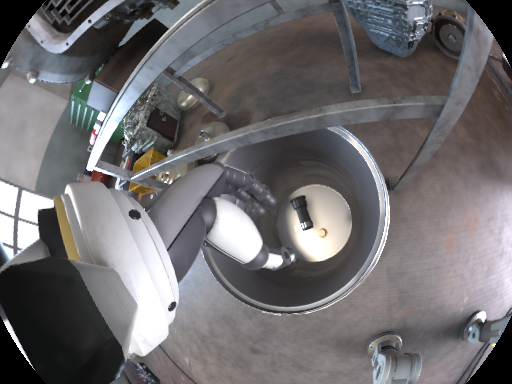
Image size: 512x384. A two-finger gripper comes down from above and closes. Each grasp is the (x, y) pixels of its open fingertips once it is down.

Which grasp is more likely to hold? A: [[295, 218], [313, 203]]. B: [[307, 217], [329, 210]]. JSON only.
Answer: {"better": "A", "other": "finger_hits_object"}

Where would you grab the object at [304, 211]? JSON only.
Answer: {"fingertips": [[295, 217], [313, 211]]}

